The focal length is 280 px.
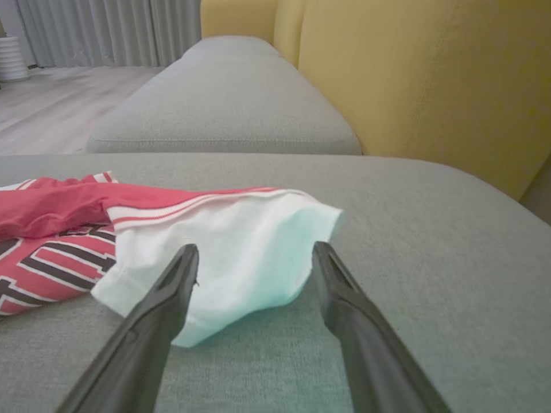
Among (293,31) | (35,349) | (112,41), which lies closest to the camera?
(35,349)

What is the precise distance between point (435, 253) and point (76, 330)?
24.9 cm

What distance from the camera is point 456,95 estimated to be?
0.464 metres

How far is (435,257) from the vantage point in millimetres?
223

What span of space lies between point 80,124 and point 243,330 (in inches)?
71.91

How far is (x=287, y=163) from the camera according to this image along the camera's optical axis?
35.5 centimetres

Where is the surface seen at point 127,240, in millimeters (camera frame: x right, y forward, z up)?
(-86, 157, -20)

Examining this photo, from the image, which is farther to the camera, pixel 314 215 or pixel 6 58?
pixel 6 58

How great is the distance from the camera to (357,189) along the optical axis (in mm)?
303

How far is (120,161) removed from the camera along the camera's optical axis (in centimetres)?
32.7

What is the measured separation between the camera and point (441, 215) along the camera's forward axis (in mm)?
278

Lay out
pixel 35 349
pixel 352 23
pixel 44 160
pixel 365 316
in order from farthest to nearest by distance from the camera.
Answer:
pixel 352 23 → pixel 44 160 → pixel 35 349 → pixel 365 316

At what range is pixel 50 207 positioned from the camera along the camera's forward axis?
18.5 cm

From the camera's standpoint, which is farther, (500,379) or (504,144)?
(504,144)

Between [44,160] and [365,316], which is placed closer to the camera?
[365,316]

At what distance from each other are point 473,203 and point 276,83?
649 mm

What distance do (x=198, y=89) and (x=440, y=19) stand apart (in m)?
0.511

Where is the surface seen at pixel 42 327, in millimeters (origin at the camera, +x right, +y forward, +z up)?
(-128, 138, -66)

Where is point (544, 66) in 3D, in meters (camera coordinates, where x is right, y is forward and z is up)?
(0.396, 0.446, 0.206)

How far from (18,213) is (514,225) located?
41.6 cm

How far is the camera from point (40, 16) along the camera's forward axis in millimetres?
2849

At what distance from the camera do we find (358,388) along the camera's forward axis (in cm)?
6.6

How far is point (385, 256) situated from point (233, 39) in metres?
2.303
